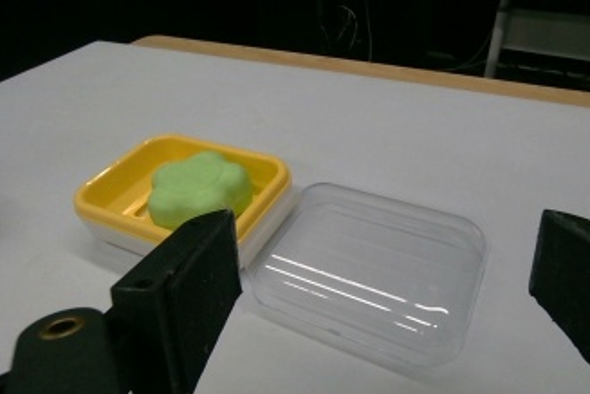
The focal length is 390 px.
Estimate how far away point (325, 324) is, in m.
0.22
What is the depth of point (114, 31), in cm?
85.5
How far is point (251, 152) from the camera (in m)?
0.28
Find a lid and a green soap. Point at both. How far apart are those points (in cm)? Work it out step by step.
Lid: pixel (367, 268), depth ~ 24.6 cm
Green soap: pixel (201, 185), depth ~ 24.2 cm
Difference in the image plane ~ 11.5 cm
Depth difference = 24.6 - 24.2 = 0.4 cm
Straight-line distance = sqrt(difference in the image plane**2 + depth difference**2) = sqrt(11.5**2 + 0.4**2) = 11.5 cm
